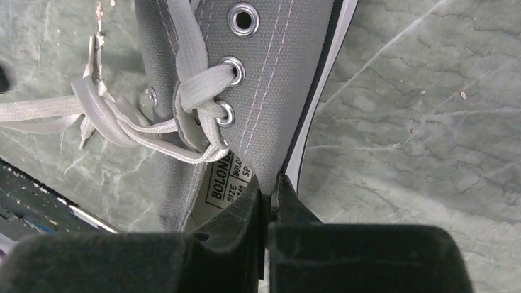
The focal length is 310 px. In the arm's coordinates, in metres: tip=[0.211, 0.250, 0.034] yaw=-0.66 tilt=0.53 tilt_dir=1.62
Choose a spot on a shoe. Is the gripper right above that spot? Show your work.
Shoe: pixel (242, 32)
Spot straight below the gripper: (291, 156)
Gap right in the image ≈ 0.004 m
Gap up in the image ≈ 0.071 m
Image right, in the arm's axes = (cos(yaw), sin(yaw)) = (cos(-0.66), sin(-0.66)) = (0.790, -0.613)
Image up, in the arm's axes = (-sin(yaw), cos(yaw)) = (0.613, 0.790)
Move = gap right * image right + gap up * image up = 0.004 * (0.790, -0.613) + 0.071 * (0.613, 0.790) = (0.047, 0.054) m
New position = tip + move = (0.211, 0.250) + (0.047, 0.054) = (0.258, 0.304) m
Distance to move = sqrt(0.047^2 + 0.054^2) = 0.072 m
Lined up (within 0.02 m)? 0.072 >= 0.02, so no
